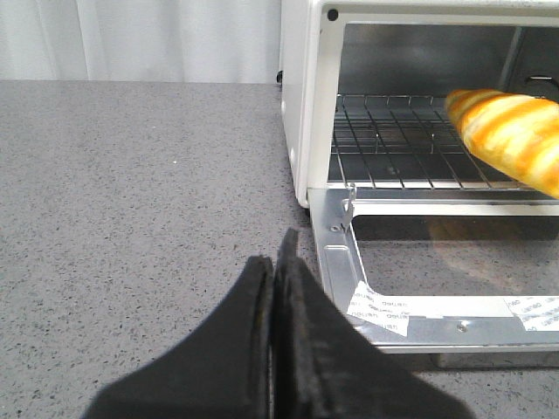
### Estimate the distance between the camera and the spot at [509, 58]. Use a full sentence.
The picture puts the spot at [509, 58] at a depth of 0.520 meters.

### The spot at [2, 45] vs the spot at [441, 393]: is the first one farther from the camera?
yep

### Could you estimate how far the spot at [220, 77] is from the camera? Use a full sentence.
Measured from the camera, the spot at [220, 77] is 0.726 meters away.

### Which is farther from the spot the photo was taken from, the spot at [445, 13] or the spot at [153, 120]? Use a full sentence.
From the camera's viewpoint, the farther of the spot at [445, 13] and the spot at [153, 120] is the spot at [153, 120].

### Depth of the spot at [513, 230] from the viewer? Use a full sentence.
From the viewpoint of this photo, the spot at [513, 230] is 0.409 meters away.

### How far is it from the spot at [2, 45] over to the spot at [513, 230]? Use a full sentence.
The spot at [2, 45] and the spot at [513, 230] are 0.757 meters apart.

